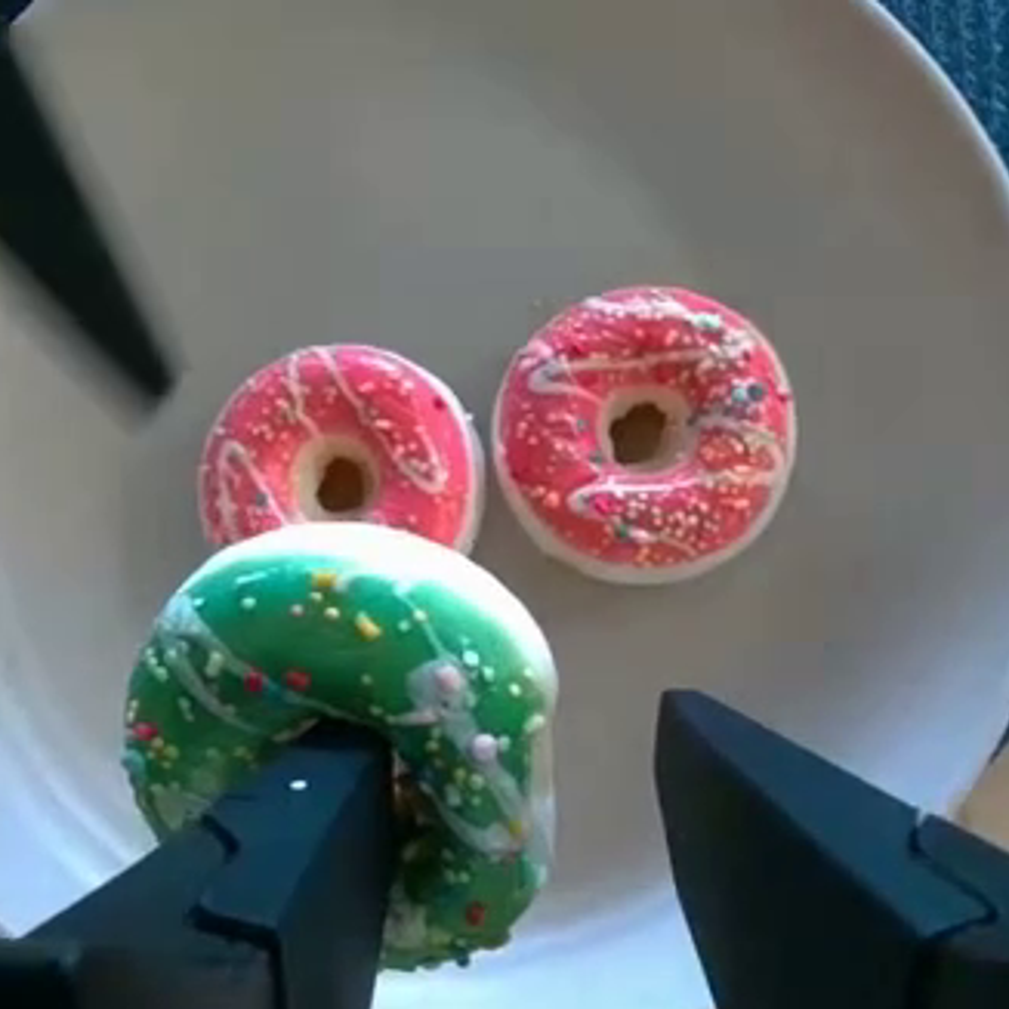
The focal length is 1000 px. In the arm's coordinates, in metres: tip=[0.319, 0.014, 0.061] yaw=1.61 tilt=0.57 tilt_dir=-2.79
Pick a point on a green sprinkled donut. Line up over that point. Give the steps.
Green sprinkled donut: pixel (334, 698)
Where the gripper would land: (543, 726)
Error right in the picture ≈ -0.016 m
Error up in the picture ≈ 0.003 m
Picture right, in the arm's axes = (cos(yaw), sin(yaw)) = (cos(1.61), sin(1.61)) = (-0.039, 0.999)
Picture up, in the arm's axes = (-sin(yaw), cos(yaw)) = (-0.999, -0.039)
Move = error right × picture right + error up × picture up = -0.016 × (-0.039, 0.999) + 0.003 × (-0.999, -0.039) = (-0.002, -0.016) m
New position = tip + move = (0.319, 0.014) + (-0.002, -0.016) = (0.317, -0.002) m
Length of the move = √((-0.002)² + (-0.016)²) = 0.016 m
Lined up already (within 0.02 m)? 0.016 < 0.02, so yes
